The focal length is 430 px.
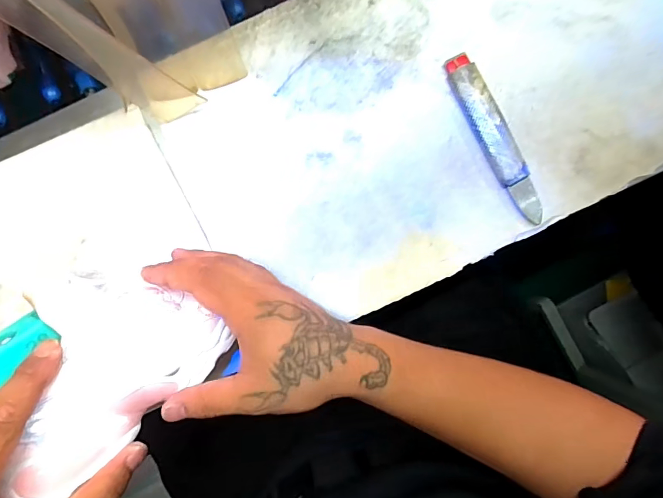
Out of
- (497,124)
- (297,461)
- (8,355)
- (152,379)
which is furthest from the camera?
(297,461)

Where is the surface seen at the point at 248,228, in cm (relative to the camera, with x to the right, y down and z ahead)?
(-7.7, -1.9, 39.7)

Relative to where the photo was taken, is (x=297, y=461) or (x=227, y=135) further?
(x=297, y=461)

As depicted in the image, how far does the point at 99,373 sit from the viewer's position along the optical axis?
10.46 inches

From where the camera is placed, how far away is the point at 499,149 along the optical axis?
37.8 centimetres

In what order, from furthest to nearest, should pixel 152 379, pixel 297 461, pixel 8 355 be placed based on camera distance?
pixel 297 461 > pixel 152 379 > pixel 8 355

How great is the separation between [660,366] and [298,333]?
73.0 centimetres

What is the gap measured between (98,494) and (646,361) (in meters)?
0.860

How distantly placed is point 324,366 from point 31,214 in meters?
0.319

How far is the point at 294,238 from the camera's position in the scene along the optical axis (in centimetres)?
39.4

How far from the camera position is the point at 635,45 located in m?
0.388

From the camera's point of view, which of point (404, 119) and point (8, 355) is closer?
point (8, 355)

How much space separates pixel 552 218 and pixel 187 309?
1.057 feet

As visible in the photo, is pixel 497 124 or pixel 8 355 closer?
pixel 8 355

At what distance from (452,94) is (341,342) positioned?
250 mm

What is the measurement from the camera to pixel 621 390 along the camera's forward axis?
2.949 feet

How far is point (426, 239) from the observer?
38.9 centimetres

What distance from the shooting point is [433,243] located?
1.274 feet

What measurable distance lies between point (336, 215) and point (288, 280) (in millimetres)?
73

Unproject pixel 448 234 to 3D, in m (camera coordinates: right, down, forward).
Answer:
(0.106, -0.013, 0.388)

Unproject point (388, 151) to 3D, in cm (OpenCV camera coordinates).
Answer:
(5.1, -8.9, 38.8)

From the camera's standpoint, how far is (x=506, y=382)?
0.313m

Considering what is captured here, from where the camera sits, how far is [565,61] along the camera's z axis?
0.392 meters
